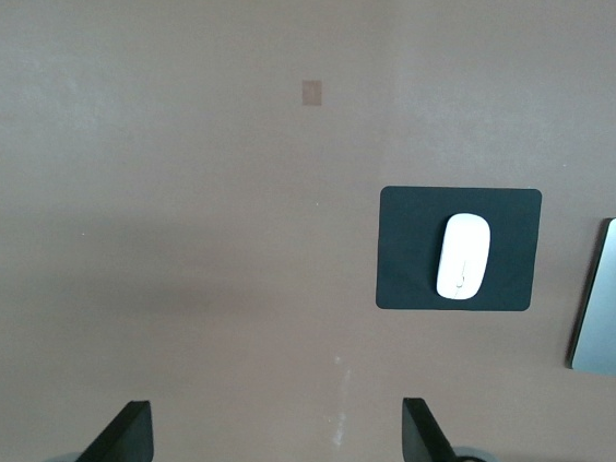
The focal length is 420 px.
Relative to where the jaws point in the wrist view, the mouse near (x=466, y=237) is 4.2 cm up.
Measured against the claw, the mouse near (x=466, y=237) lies right.
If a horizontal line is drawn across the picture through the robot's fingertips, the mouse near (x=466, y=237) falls above it.
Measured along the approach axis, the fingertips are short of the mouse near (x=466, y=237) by 37.3 cm.
